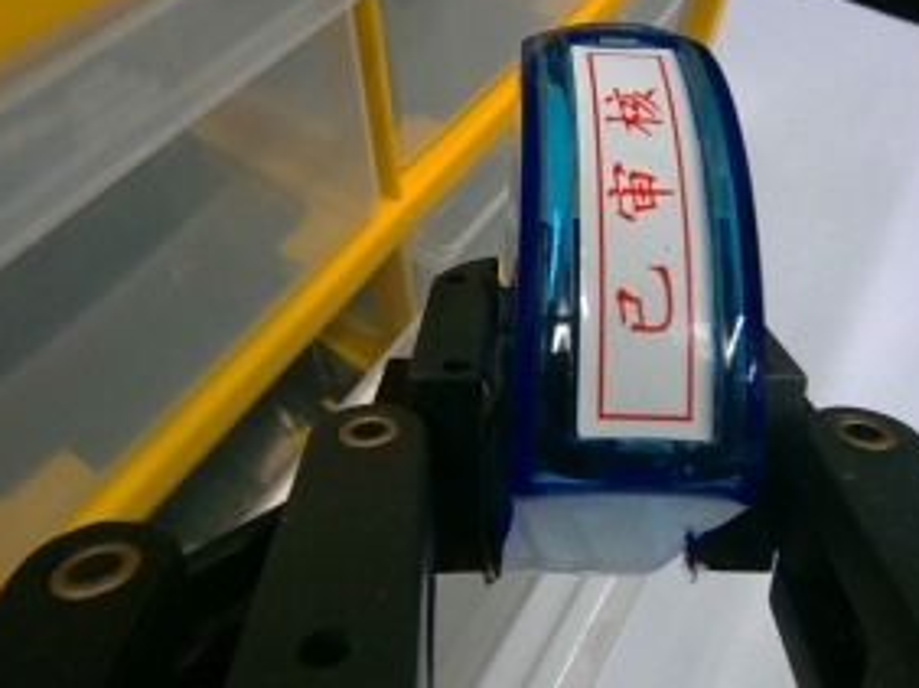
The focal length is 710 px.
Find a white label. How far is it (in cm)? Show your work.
Pixel: (643, 236)
Opposite edges: (583, 243), (710, 242)
Size in pixels = √((710 − 583)² + (243 − 242)²) = 127 px
True size ≈ 1.4 cm
Distance = focal length × true size ÷ size in pixels = 710 × 1.4 ÷ 127 = 7.8 cm
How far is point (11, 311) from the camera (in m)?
0.099
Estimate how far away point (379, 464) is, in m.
0.068
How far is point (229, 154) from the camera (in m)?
0.124
